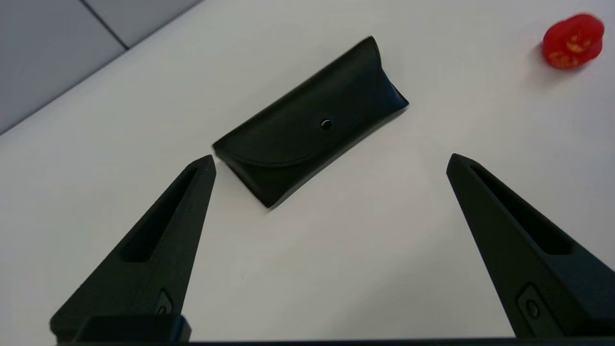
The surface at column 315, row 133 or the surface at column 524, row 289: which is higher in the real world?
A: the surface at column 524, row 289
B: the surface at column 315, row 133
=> A
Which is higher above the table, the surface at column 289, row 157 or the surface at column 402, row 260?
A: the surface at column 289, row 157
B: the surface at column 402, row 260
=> A
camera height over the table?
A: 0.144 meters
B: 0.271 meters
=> B
